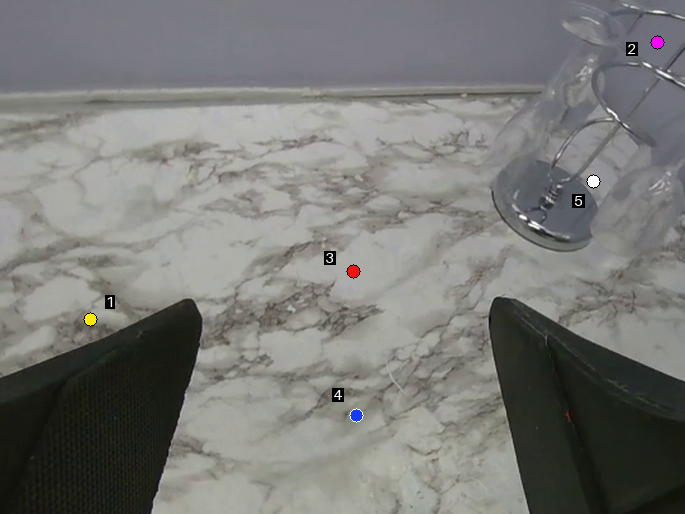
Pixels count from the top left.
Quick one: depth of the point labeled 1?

0.436 metres

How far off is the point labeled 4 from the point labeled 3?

0.152 metres

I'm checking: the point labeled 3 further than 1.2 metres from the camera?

no

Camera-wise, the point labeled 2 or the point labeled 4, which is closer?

the point labeled 4

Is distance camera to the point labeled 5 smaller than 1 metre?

yes

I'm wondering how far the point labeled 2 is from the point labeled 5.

0.296 metres

